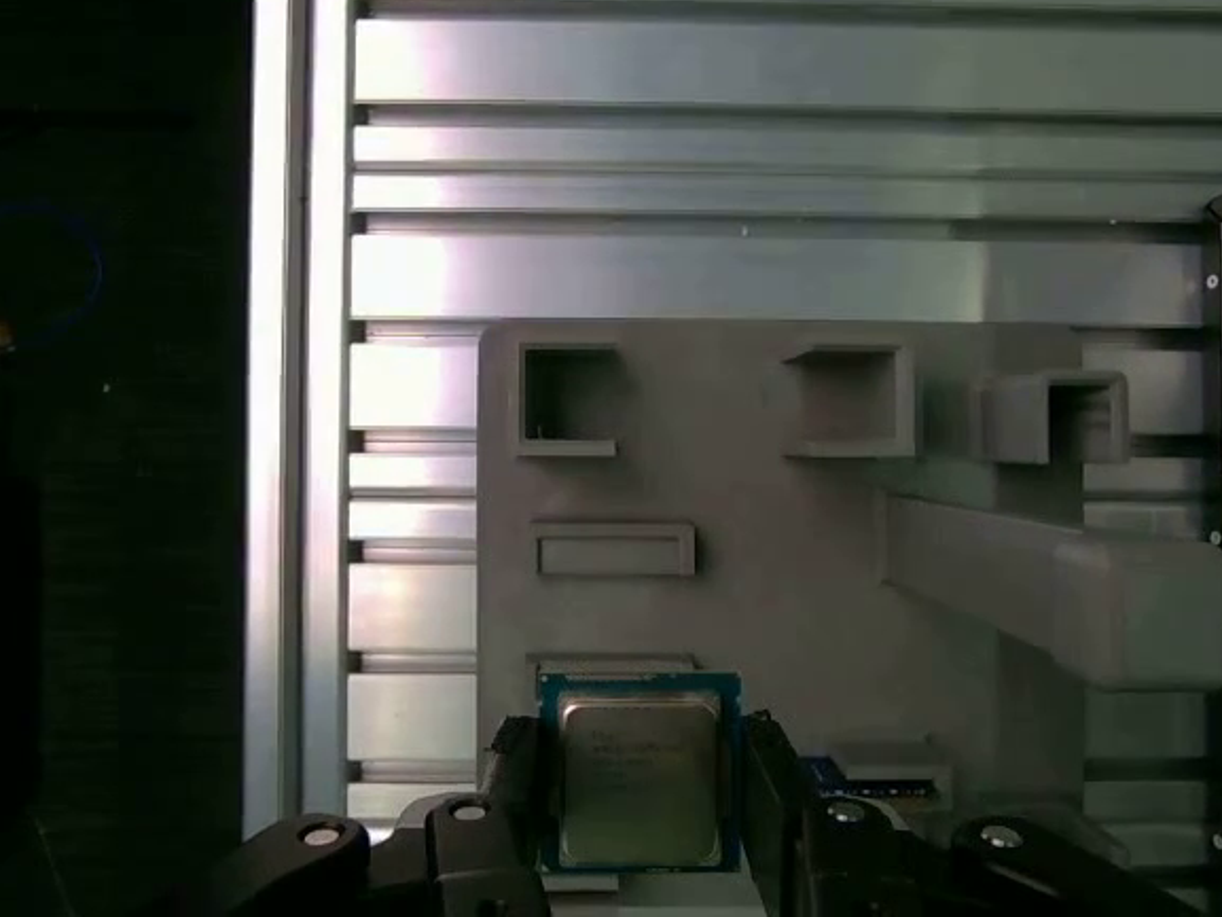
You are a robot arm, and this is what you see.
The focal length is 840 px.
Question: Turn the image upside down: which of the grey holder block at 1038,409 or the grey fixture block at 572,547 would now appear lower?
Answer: The grey holder block

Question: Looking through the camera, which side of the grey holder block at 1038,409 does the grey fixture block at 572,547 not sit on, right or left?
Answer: Right

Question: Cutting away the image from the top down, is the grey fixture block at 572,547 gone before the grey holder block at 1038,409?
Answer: No

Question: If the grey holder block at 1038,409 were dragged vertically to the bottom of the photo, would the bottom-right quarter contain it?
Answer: Yes

